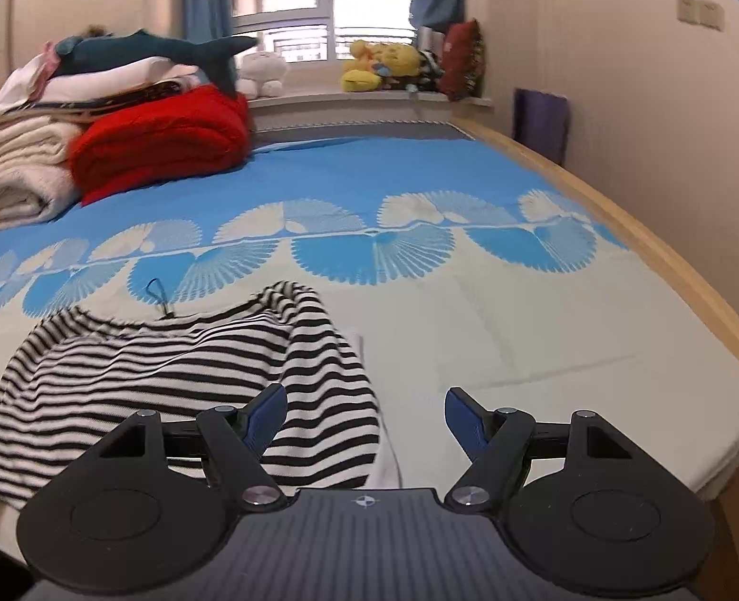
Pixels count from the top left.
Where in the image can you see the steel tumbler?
No steel tumbler in view
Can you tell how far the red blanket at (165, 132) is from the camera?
Around 761 millimeters
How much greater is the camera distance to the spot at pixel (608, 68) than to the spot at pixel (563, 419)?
Around 511 millimeters
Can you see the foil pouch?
No
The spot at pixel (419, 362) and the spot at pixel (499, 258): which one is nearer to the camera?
The spot at pixel (419, 362)
